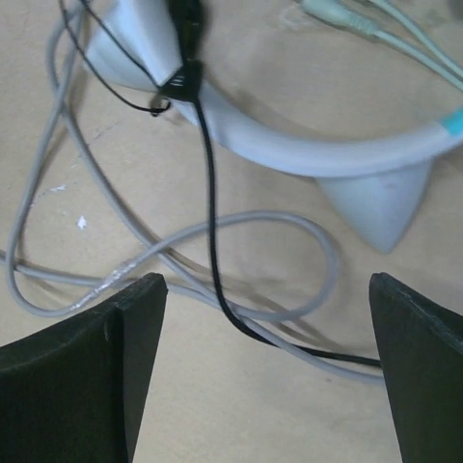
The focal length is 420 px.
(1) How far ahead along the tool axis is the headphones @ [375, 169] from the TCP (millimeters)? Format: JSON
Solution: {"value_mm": 42}
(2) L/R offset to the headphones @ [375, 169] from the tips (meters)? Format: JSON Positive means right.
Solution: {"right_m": 0.042}
